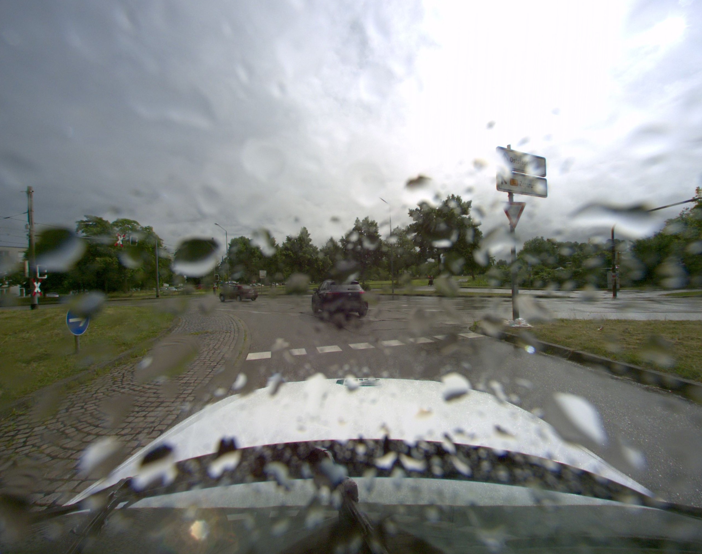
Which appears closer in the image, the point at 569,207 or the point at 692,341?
the point at 692,341

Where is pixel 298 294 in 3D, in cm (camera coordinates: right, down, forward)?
(-688, 225, 3535)

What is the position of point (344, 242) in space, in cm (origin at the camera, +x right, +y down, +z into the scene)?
(-67, -396, 3117)

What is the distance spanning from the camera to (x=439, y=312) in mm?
11738

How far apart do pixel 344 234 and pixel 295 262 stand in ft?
36.3

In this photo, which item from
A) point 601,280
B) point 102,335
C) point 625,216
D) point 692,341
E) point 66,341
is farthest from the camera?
point 601,280

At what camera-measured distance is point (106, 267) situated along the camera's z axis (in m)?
38.7

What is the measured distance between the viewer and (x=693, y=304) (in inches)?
476

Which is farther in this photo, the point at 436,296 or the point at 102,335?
the point at 436,296

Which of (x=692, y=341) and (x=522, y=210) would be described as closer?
(x=692, y=341)

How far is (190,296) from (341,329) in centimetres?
4288

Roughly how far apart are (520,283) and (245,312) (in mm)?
30550

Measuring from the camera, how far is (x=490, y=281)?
38.2 m

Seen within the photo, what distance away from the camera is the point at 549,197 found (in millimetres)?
7015

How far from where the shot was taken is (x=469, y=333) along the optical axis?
277 inches

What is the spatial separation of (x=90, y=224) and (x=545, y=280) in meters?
66.1

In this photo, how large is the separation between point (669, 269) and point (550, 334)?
1223 inches

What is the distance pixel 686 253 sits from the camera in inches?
1067

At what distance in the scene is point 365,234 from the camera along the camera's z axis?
3308 cm

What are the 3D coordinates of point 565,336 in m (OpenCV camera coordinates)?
(4.53, 1.25, 5.56)

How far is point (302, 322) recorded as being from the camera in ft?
31.9

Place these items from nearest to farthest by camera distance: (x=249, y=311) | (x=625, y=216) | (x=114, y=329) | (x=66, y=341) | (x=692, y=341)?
(x=692, y=341) < (x=66, y=341) < (x=114, y=329) < (x=249, y=311) < (x=625, y=216)

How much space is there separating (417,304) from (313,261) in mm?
23538
